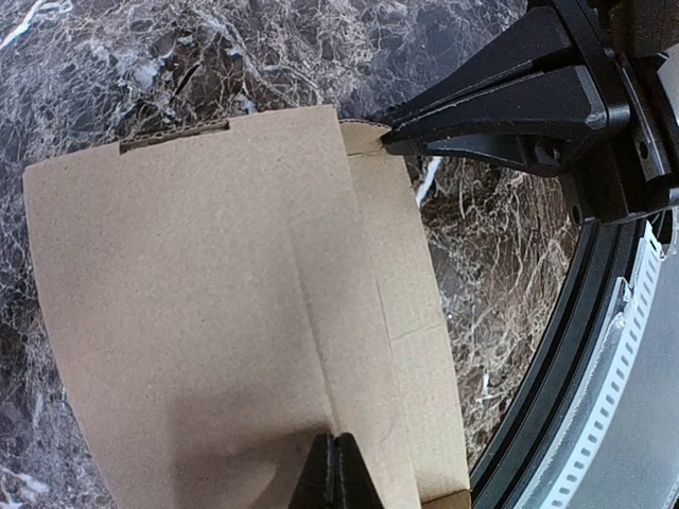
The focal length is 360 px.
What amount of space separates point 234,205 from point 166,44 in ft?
0.35

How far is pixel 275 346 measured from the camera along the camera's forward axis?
0.09 metres

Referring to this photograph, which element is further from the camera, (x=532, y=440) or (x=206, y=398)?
(x=532, y=440)

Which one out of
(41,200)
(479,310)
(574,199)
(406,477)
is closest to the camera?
(41,200)

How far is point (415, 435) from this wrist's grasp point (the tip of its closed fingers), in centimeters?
6.9

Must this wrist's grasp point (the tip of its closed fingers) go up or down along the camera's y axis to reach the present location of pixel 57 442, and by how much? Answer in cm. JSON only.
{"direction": "down", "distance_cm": 2.7}

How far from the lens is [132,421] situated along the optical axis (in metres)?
0.08

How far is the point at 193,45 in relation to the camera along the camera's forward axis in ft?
0.45

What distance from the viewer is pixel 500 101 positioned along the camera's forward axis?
10.0cm

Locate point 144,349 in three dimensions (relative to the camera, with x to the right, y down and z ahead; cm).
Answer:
(-4.6, 2.3, 8.1)

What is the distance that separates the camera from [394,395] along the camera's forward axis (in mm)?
99

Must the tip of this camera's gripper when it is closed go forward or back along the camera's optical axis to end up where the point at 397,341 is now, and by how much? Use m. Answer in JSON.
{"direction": "forward", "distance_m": 0.055}

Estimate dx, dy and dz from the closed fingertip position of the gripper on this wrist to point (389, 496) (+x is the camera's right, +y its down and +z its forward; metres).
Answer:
(0.016, 0.022, 0.005)

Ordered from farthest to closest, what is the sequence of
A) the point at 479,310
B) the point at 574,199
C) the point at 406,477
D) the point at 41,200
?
the point at 479,310, the point at 574,199, the point at 406,477, the point at 41,200

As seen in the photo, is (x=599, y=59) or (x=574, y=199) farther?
(x=574, y=199)

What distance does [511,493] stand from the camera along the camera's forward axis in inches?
6.94

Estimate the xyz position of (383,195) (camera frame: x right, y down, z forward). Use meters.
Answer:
(0.022, -0.025, 0.148)

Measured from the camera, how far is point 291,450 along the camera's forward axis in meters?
0.09

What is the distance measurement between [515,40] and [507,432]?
0.637 ft

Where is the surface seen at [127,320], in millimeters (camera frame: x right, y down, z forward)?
(-50, 16, 80)

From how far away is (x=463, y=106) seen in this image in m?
0.11

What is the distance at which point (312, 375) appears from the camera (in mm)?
93

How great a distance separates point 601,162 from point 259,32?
155mm

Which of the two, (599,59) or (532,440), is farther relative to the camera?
(532,440)

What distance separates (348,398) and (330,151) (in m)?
0.07

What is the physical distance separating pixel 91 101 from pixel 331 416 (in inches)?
6.03

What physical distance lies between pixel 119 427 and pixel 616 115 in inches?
6.58
